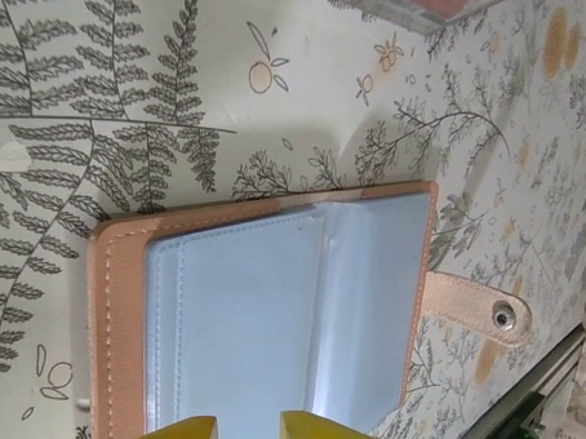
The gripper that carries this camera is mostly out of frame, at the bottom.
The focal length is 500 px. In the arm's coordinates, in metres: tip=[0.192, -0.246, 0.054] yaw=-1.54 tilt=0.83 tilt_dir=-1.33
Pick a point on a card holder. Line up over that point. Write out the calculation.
Card holder: pixel (262, 305)
Spot straight below the gripper: (142, 375)
Gap right in the image ~ 0.037 m
Gap up in the image ~ 0.007 m
Image right, in the arm's axes = (cos(yaw), sin(yaw)) = (cos(-1.54), sin(-1.54)) = (0.031, -1.000)
Image up, in the arm's axes = (-sin(yaw), cos(yaw)) = (1.000, 0.031)
Move = gap right * image right + gap up * image up = 0.037 * (0.031, -1.000) + 0.007 * (1.000, 0.031) = (0.008, -0.037) m
Target = tip + move = (0.192, -0.246) + (0.008, -0.037) = (0.200, -0.283) m
Distance to move = sqrt(0.008**2 + (-0.037)**2) = 0.038 m
Already lined up (within 0.02 m)? 0.038 >= 0.02, so no
